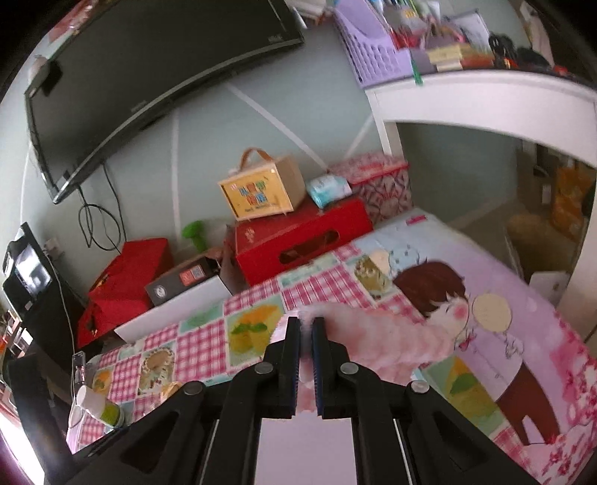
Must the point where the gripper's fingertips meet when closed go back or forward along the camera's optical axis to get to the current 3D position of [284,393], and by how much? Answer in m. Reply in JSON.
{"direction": "back", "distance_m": 0.060}

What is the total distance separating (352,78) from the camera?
22.59 inches

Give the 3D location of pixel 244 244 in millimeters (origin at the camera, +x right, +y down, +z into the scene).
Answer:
(-143, -47, 556)

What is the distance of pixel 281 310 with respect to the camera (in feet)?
1.28

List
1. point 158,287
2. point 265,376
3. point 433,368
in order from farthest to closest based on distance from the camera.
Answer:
1. point 158,287
2. point 433,368
3. point 265,376

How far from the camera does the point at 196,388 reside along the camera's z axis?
6.4 centimetres

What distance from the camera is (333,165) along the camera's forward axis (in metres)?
0.73

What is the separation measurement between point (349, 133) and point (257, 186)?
0.38 meters

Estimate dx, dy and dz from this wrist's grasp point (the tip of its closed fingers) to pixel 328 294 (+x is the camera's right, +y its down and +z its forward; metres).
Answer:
(0.042, 0.016, 0.251)

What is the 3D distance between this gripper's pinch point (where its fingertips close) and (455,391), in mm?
202

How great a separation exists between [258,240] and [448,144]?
35.80 inches

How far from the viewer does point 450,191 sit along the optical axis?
2.879ft

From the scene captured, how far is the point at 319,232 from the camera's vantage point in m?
0.54

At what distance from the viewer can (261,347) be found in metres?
0.34

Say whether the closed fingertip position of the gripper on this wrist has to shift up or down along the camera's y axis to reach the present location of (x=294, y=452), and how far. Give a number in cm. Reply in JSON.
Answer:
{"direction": "down", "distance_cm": 17.6}

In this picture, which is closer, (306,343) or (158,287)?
(306,343)

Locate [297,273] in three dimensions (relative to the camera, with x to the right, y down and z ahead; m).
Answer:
(-0.009, 0.020, 0.452)

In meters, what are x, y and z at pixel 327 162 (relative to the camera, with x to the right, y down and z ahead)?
(0.085, -0.341, 0.721)

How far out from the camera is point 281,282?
446 millimetres

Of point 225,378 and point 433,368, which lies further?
point 225,378

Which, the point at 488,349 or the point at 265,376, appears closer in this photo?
the point at 265,376

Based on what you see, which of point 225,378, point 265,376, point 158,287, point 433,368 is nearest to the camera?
point 265,376

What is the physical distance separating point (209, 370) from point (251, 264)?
10.57 inches

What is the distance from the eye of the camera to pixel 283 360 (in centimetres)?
8.5

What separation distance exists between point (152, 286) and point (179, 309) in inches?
3.50

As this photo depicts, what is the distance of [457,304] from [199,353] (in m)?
0.43

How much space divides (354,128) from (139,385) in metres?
0.95
